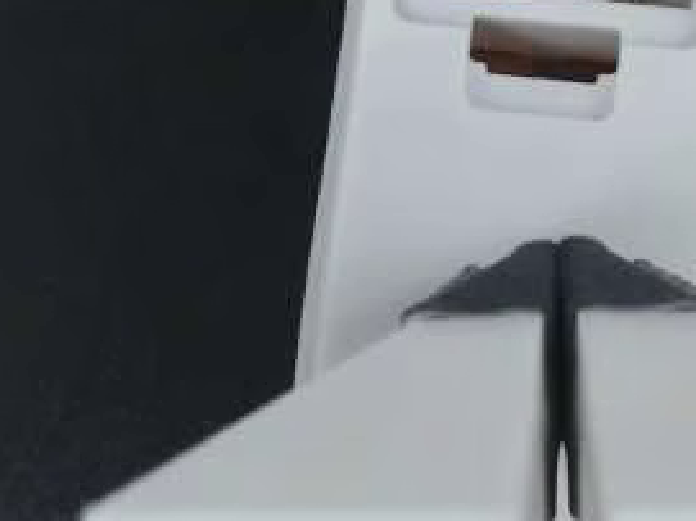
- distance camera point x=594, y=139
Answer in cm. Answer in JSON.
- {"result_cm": 17}
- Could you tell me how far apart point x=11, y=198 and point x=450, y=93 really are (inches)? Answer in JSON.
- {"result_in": 3}
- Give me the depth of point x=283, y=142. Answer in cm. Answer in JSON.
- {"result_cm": 21}
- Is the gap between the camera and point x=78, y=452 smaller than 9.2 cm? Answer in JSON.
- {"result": false}
